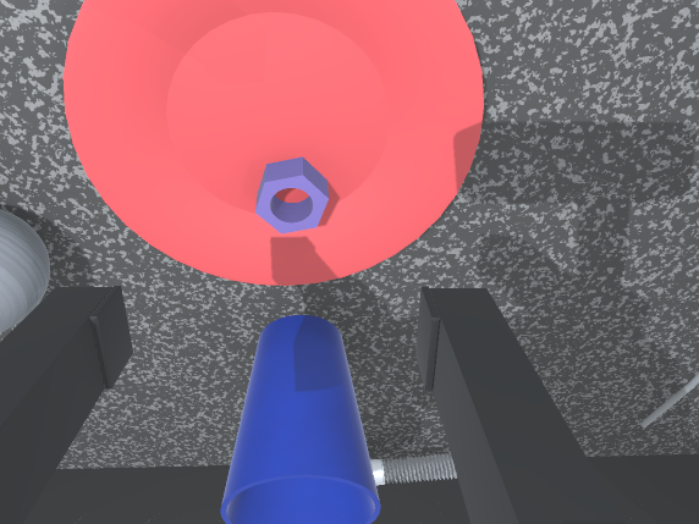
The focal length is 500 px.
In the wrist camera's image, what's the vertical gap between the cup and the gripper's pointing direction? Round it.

5 inches down

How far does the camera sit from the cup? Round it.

10 inches

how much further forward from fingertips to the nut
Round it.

5 inches

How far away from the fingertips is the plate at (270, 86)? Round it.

5 inches

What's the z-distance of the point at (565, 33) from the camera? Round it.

9 inches

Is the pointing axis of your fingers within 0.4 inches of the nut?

no

